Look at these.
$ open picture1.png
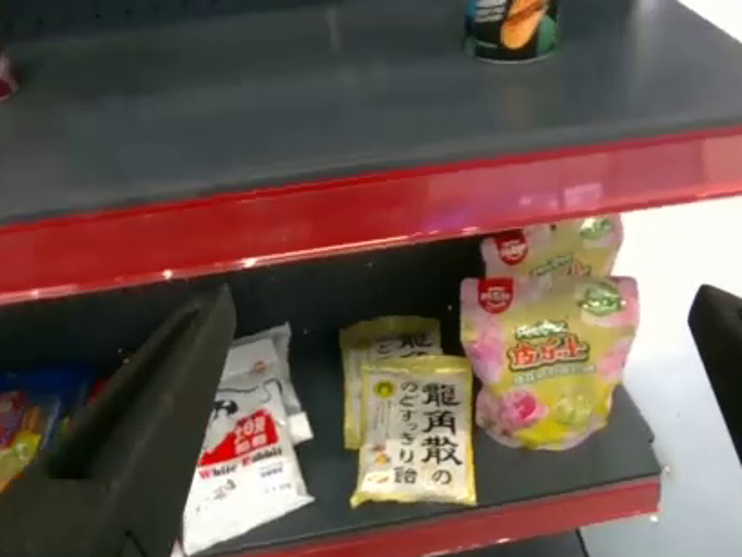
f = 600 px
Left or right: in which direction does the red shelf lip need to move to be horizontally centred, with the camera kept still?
right
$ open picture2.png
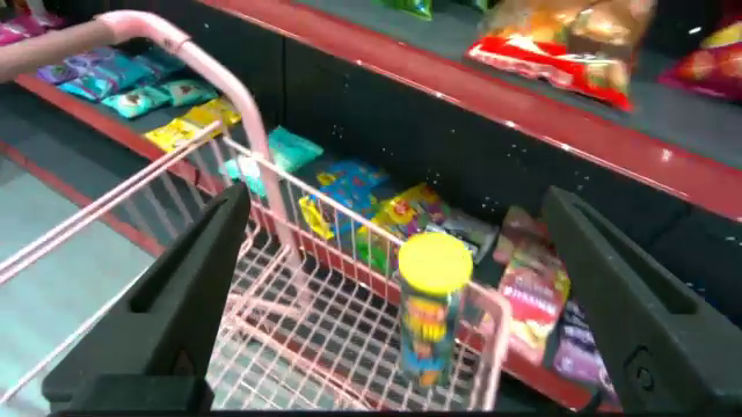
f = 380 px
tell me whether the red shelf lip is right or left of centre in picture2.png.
right
